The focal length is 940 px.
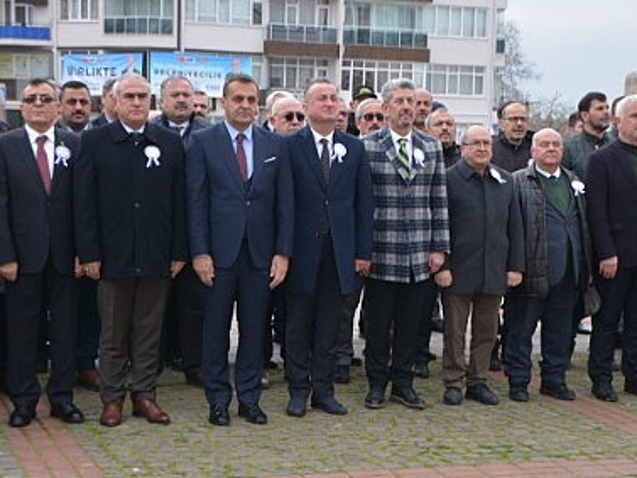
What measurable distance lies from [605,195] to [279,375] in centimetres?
326

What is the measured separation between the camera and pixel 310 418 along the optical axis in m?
7.05

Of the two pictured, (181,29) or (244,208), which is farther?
(181,29)

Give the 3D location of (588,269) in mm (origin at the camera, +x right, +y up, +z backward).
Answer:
(2271, -255, -7885)

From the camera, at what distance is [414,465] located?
5.94 metres

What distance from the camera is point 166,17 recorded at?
44260 millimetres

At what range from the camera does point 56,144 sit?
21.9 feet

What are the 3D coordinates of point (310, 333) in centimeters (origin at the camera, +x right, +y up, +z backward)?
(-7, -74, -737)

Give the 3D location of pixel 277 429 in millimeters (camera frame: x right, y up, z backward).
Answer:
(-286, -1350, -6701)

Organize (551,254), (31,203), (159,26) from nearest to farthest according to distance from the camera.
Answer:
(31,203) → (551,254) → (159,26)

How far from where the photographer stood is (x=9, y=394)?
7.05m

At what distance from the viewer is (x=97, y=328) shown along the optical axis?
26.0 ft

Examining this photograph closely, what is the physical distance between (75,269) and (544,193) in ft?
12.6

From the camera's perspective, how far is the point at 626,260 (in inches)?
306

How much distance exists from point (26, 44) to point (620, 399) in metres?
42.8

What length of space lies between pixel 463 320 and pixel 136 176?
290cm

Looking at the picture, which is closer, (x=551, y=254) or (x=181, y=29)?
(x=551, y=254)

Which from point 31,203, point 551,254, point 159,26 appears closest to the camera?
point 31,203

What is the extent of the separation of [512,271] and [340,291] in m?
1.52

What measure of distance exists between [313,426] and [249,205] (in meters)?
1.66

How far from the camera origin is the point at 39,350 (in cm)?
805

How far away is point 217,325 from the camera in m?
6.87
